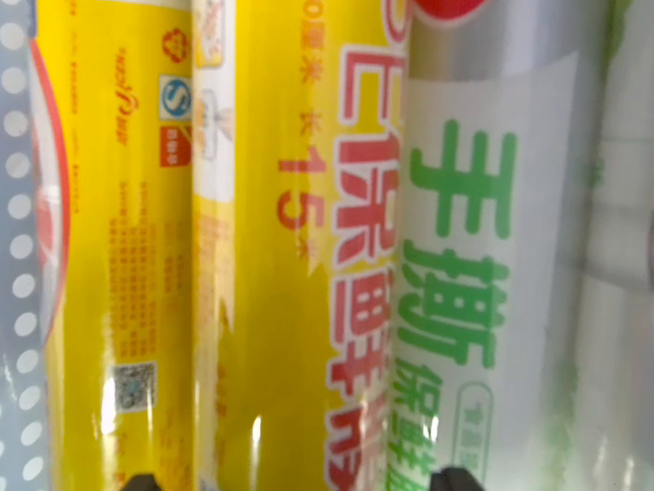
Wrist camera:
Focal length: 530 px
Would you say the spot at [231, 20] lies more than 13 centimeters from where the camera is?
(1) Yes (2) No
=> (2) No
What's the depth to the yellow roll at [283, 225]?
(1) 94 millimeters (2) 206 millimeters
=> (1) 94 millimeters
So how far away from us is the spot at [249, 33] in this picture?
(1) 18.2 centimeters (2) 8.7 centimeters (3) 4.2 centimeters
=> (2) 8.7 centimeters
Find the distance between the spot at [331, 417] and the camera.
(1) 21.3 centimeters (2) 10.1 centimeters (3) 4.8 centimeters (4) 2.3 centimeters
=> (2) 10.1 centimeters
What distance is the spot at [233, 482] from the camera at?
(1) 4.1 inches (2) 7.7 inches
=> (1) 4.1 inches
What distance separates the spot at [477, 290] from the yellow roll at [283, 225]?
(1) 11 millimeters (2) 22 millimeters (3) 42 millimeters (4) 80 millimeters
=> (3) 42 millimeters
